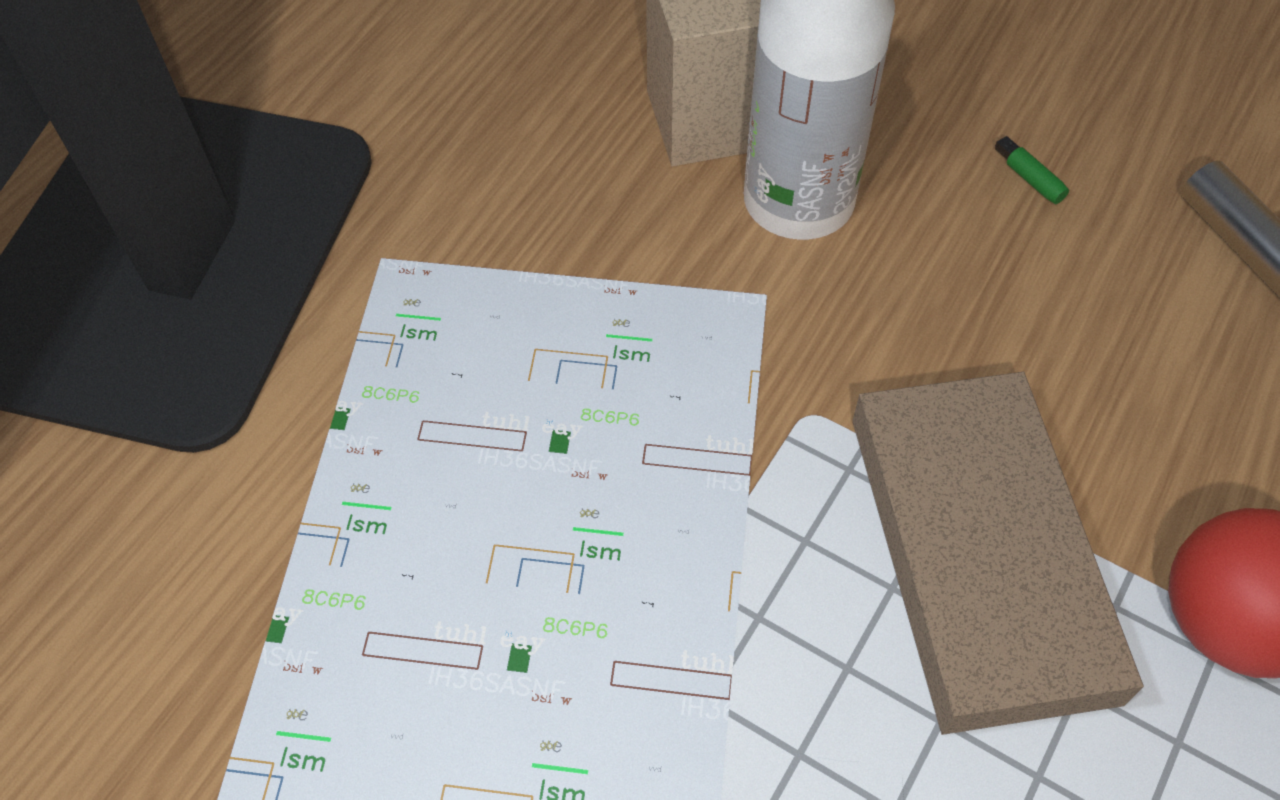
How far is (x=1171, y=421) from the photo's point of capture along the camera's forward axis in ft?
2.015

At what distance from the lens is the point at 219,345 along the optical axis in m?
0.633

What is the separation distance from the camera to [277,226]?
0.674m

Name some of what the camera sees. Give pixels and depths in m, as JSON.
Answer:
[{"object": "box", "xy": [702, 75], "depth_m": 0.652}]

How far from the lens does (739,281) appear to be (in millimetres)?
663

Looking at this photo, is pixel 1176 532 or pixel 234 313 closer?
pixel 1176 532

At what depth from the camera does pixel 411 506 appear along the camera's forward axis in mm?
592

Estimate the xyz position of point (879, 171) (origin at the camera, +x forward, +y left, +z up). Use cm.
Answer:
(70.4, -13.7, 13.0)

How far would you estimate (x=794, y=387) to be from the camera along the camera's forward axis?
0.627m

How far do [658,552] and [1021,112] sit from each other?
357mm

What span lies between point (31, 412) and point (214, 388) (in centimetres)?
9.1

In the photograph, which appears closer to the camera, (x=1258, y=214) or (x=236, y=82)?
(x=1258, y=214)

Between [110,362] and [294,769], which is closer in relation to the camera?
[294,769]

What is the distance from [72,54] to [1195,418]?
1.787 ft

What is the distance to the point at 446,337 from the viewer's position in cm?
64.4

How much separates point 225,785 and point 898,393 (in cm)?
34.9

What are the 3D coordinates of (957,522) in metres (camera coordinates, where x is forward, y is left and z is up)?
(0.554, -0.143, -0.055)

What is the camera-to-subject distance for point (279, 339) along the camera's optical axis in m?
0.636
